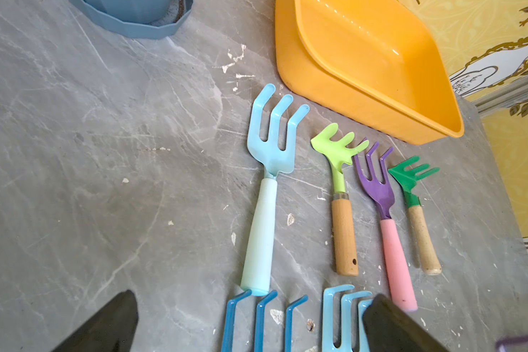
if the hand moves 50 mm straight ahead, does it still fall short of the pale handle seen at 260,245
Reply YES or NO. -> YES
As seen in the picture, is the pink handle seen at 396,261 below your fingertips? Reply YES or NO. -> NO.
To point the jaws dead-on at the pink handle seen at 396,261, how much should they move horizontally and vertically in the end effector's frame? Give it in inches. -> Aligning the claw with the pink handle seen at 396,261 in the gripper's own frame takes 7.4 in to the right and 5.6 in down.
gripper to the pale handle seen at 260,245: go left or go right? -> Right, I think.
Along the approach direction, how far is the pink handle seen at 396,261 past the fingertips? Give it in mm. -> Approx. 158 mm.
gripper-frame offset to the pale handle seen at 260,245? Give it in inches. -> Using the gripper's own axes, the move from the fingertips to the pale handle seen at 260,245 is 0.5 in to the right, 2.7 in down and 4.1 in forward.
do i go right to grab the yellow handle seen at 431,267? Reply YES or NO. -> YES
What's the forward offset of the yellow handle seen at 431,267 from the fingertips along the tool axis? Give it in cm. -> The yellow handle seen at 431,267: 16.8 cm.
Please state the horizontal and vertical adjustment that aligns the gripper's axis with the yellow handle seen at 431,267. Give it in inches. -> Move the gripper 9.7 in to the right and 6.5 in down.
